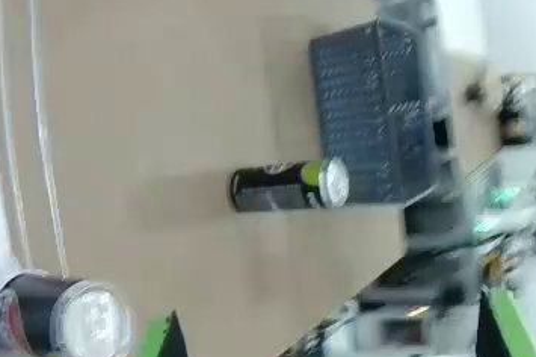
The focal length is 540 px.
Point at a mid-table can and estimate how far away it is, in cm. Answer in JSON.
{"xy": [289, 186], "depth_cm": 62.8}
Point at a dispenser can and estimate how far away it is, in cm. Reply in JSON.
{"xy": [49, 319], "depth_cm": 27.8}
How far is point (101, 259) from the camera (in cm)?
47.9
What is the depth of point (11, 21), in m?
0.408
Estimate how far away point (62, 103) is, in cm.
45.6
